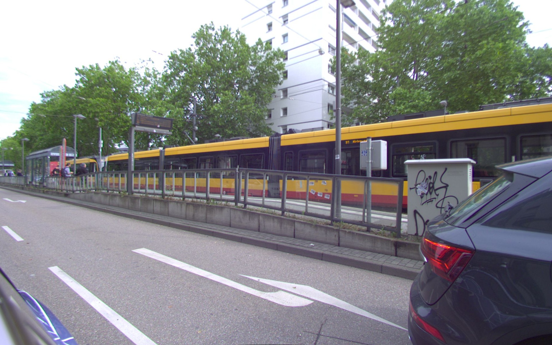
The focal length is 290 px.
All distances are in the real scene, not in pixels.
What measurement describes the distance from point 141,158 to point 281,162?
15.0 m

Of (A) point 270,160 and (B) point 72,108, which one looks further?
(B) point 72,108

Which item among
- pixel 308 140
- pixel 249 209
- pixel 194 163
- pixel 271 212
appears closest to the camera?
pixel 271 212

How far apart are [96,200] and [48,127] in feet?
161

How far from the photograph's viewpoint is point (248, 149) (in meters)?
15.2

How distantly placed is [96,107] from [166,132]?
31.9 metres

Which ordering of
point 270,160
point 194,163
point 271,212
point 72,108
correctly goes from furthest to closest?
point 72,108
point 194,163
point 270,160
point 271,212

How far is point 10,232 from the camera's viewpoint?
7.77 metres

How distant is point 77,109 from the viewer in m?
48.0

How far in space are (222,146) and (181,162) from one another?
4363 mm

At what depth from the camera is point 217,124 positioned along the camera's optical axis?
38.7 meters

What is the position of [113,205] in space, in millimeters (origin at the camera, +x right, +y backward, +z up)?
(-6614, -11963, -1397)

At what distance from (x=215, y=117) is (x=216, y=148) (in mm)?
18616

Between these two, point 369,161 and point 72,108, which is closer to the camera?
point 369,161

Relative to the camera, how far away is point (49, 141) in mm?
55324

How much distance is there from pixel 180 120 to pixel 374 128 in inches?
1130

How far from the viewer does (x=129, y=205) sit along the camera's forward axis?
432 inches

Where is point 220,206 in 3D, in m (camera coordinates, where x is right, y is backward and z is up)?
(-1.33, -7.46, -0.88)

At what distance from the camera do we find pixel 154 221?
28.4 feet

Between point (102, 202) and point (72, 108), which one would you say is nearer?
point (102, 202)

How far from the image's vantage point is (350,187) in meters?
11.3

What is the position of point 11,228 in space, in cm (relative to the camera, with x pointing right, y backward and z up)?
(-769, -847, -163)

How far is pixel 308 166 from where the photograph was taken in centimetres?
1533
